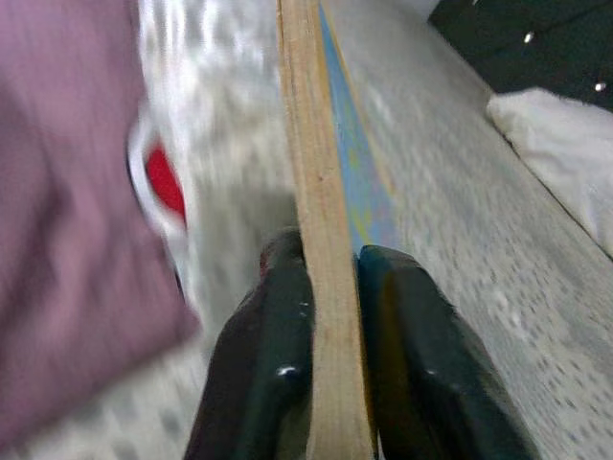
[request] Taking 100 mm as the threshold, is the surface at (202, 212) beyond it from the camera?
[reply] yes
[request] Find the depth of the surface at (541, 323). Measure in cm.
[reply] 30.5 cm
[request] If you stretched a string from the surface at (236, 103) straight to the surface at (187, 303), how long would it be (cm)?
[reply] 17.2 cm
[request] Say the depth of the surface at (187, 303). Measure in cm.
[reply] 13.2 cm
